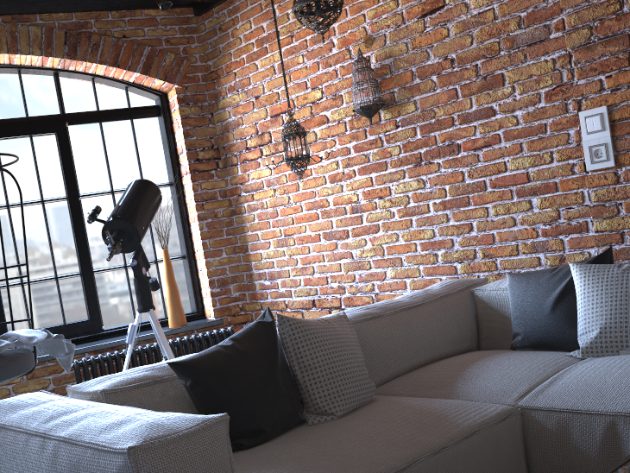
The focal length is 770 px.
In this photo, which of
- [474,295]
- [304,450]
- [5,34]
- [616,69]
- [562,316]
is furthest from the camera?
[5,34]

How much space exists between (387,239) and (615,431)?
7.14 feet

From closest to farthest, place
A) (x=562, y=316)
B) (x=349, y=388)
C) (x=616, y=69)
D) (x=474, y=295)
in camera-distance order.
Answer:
(x=349, y=388), (x=562, y=316), (x=616, y=69), (x=474, y=295)

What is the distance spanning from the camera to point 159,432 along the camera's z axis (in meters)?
1.61

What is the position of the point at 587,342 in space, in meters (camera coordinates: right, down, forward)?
(0.98, 0.38, 2.79)

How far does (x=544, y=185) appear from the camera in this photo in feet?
11.7

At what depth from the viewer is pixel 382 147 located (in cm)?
423

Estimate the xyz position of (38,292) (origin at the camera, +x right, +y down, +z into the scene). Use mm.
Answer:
(-14820, 2973, 40223)

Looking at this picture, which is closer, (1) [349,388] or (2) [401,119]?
(1) [349,388]

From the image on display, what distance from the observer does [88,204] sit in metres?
41.2

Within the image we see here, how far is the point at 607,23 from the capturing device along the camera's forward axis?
3273 mm

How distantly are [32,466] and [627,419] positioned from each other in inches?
64.5

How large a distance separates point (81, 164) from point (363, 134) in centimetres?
3924

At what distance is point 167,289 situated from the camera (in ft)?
16.7

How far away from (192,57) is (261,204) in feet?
3.73

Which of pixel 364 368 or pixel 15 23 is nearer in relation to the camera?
pixel 364 368

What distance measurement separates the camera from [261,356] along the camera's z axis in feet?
8.09

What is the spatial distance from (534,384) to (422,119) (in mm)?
1799

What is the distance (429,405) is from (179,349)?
2.66m

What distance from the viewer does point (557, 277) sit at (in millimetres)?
3080

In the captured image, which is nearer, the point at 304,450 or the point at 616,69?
the point at 304,450

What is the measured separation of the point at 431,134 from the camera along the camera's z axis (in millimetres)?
3984

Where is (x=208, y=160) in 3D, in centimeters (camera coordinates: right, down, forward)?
(-73, -52, 524)
